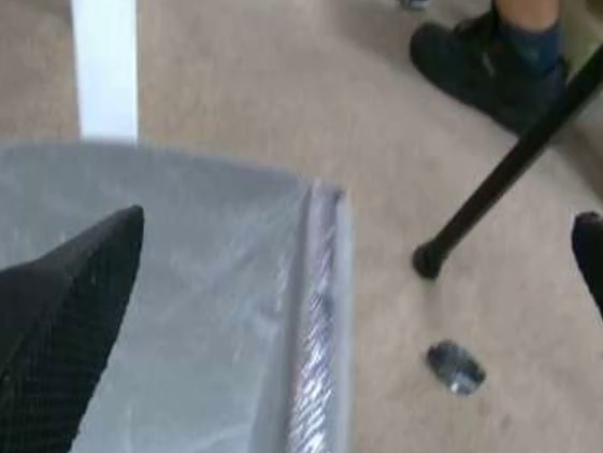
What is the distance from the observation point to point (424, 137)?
2.367 ft

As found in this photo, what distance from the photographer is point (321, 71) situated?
31.68 inches

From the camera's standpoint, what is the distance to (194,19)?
840mm

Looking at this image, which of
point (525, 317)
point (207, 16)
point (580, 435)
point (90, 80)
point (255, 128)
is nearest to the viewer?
point (90, 80)

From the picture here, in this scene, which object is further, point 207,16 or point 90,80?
point 207,16

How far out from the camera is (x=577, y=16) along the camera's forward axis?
0.788 metres

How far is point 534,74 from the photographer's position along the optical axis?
30.53 inches

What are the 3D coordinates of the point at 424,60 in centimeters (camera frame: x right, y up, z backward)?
(20.7, 20.8, -86.7)

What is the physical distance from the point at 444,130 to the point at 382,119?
0.090 metres

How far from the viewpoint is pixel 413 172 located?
0.656 m

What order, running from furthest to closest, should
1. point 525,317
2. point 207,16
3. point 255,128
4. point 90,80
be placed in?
point 207,16 → point 255,128 → point 525,317 → point 90,80

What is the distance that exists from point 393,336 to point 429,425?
0.240 feet

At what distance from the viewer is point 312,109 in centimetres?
72.7

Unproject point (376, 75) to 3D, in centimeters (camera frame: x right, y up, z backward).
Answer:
(12.1, 17.9, -82.5)

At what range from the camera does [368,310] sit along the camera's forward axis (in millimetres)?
495

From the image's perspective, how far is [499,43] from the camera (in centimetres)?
79.7

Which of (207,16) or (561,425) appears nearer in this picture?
(561,425)

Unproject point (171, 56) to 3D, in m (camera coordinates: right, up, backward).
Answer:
(-0.187, 0.184, -0.751)

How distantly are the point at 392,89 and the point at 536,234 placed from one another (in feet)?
0.936

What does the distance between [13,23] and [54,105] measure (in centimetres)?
18.8

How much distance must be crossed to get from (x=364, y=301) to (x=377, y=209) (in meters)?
0.121

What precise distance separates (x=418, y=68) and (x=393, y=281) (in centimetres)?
43.4

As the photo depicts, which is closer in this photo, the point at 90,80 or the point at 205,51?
the point at 90,80
